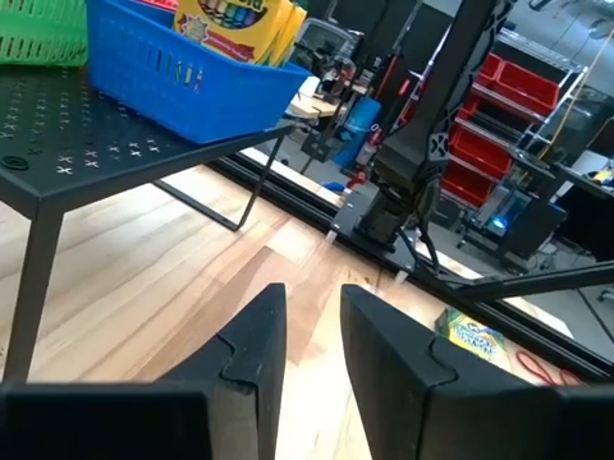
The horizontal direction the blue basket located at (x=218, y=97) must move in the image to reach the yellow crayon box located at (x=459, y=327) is right.
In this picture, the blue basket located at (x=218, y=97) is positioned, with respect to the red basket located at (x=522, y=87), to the left.
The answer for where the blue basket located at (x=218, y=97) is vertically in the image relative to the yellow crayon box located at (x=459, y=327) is up.
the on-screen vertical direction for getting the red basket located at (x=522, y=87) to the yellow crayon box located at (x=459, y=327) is down
